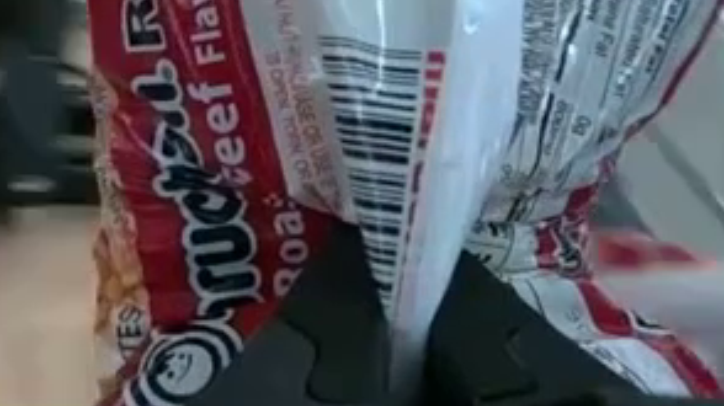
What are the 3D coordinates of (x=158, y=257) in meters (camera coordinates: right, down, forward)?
(-0.029, 0.008, 0.114)

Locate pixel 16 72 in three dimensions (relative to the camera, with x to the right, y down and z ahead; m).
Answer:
(-0.175, -0.066, 0.387)

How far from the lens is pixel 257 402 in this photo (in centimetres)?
6.2

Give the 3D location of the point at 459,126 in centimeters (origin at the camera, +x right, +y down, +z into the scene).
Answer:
(1.2, -0.9, 9.8)

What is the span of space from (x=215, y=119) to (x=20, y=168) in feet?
0.95

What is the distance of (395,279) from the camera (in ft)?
0.29

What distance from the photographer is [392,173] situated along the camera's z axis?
0.10m

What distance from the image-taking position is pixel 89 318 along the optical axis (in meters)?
0.34

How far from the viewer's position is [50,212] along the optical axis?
37.4 centimetres

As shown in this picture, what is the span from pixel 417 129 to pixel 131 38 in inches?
1.71

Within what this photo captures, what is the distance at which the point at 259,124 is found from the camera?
10.8cm

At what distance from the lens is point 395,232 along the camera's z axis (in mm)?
96

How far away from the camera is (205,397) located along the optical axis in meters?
0.06

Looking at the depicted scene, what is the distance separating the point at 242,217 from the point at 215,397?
51 mm

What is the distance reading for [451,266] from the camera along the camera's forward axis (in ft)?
0.29

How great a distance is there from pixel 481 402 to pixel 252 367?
18 millimetres
